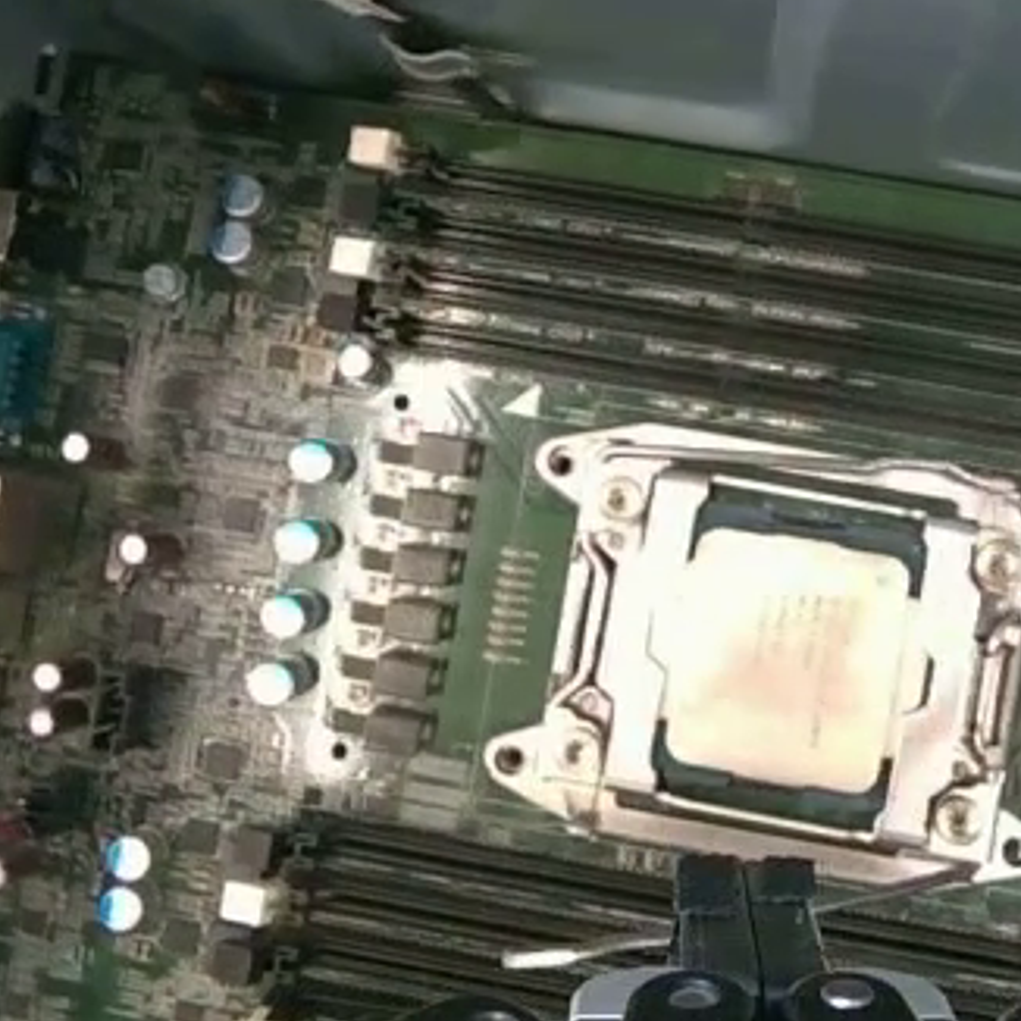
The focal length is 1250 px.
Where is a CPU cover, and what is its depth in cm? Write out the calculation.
Location: (972, 684)
Opposite edges: (563, 622), (1015, 690)
Size in the image = sqrt((1015 - 563)**2 + (690 - 622)**2) = 457 px
True size ~ 8.2 cm
Distance from the camera = focal length * true size / size in the image = 1250 * 8.2 / 457 = 22.4 cm
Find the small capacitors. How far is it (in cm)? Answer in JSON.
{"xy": [299, 540], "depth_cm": 22.7}
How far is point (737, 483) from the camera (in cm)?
22.8
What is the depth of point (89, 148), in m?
0.242
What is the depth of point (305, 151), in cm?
24.0
